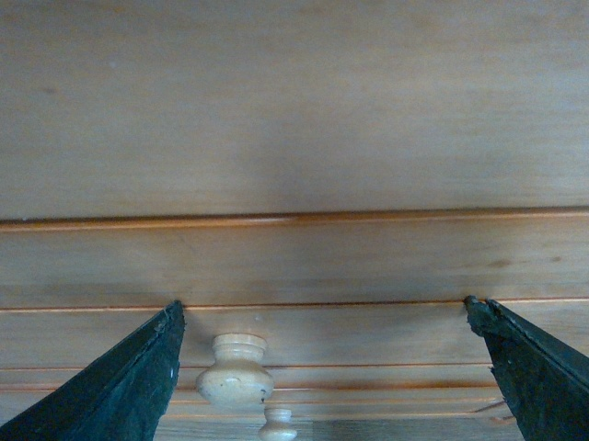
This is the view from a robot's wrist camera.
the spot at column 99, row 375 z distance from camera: 6.9 centimeters.
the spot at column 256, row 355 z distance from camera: 11.7 centimeters.
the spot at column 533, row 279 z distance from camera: 8.9 centimeters.
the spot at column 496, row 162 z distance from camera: 5.8 centimeters.
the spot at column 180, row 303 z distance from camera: 9.4 centimeters.
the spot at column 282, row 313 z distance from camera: 10.4 centimeters.
